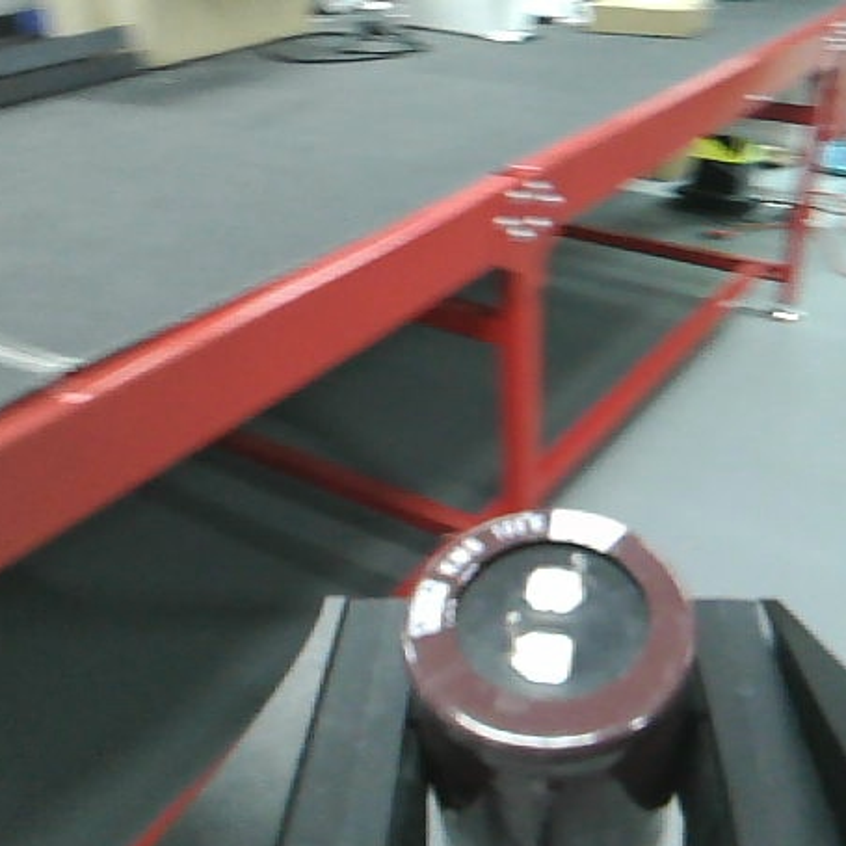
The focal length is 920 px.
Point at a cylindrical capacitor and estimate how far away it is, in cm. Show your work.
Location: (549, 627)
Opposite edges: (417, 700), (681, 700)
Size in the image = 681 - 417 = 264 px
True size ~ 2.8 cm
Depth = focal length * true size / size in the image = 920 * 2.8 / 264 = 9.8 cm
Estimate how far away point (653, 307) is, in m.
2.55
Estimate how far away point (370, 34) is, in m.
1.87
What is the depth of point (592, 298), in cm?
262.0
